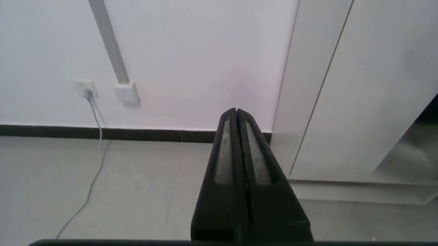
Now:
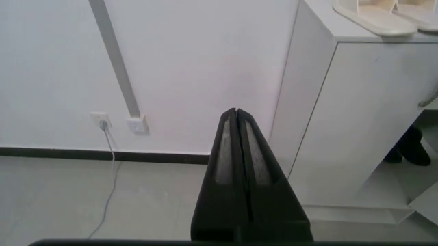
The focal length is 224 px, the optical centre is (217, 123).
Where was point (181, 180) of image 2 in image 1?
[177, 159]
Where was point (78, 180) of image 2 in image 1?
[61, 159]
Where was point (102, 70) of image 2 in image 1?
[83, 23]
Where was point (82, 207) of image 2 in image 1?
[64, 188]
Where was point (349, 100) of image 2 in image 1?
[381, 27]
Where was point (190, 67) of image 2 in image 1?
[185, 19]
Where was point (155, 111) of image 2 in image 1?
[146, 76]
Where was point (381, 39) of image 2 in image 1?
out of view
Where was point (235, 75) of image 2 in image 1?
[236, 29]
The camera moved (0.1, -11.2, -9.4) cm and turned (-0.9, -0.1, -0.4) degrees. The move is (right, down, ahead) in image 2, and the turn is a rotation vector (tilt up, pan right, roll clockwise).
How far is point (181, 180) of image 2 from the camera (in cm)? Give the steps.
Same point in image 1: (177, 159)
Lens distortion: small
With the camera's turn undone = (177, 159) rotated by (0.9, 0.1, 0.4) degrees = (177, 155)
Disparity in y = 155 − 180 = -25 px
Pixels from centre = 155 − 123 = 32 px
Depth = (focal length × move down − pixels from centre × move ahead) / disparity = (224 × (-11.2) − 32 × (-9.4)) / (-25) = (-2508.8 − (-300.8)) / (-25) = -2208 / (-25) = 88.3 cm
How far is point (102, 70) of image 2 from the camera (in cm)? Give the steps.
Same point in image 1: (83, 23)
Lens distortion: small
With the camera's turn undone = (83, 23) rotated by (0.9, 0.1, 0.4) degrees = (83, 18)
Disparity in y = 18 − 70 = -52 px
Pixels from centre = 18 − 123 = -105 px
Depth = (focal length × move down − pixels from centre × move ahead) / disparity = (224 × (-11.2) − (-105) × (-9.4)) / (-52) = (-2508.8 − 987) / (-52) = -3495.8 / (-52) = 67.2 cm
